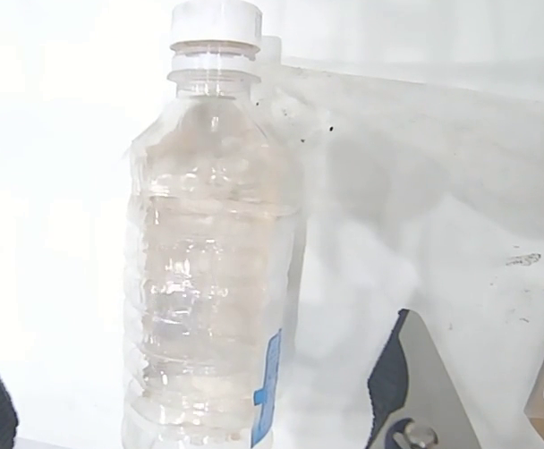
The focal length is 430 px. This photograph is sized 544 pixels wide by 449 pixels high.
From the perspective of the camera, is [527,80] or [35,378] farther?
[35,378]

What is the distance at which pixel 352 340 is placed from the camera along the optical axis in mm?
205

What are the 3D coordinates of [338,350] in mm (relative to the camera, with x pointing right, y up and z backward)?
(32, -59, -207)

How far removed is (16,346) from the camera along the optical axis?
21.1cm

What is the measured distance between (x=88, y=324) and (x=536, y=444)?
0.757ft

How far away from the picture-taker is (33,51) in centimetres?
18.0

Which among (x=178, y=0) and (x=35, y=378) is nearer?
(x=178, y=0)

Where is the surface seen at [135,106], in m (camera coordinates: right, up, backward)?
(-0.058, 0.051, -0.184)

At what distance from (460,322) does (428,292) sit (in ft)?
0.069

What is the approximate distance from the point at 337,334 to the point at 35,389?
17.2 centimetres

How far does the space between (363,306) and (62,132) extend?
0.158 m

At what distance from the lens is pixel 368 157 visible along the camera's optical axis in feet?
0.617

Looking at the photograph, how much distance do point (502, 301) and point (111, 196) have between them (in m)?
0.178

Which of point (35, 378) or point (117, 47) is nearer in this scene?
point (117, 47)

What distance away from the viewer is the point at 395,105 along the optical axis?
0.604 feet

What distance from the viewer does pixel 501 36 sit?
0.586 feet

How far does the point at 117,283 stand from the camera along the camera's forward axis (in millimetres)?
201

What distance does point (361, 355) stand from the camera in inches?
8.16

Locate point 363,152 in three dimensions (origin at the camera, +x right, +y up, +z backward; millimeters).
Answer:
(36, 28, -188)

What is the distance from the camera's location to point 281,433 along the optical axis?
21.8 cm

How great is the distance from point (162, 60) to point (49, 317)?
5.45 inches
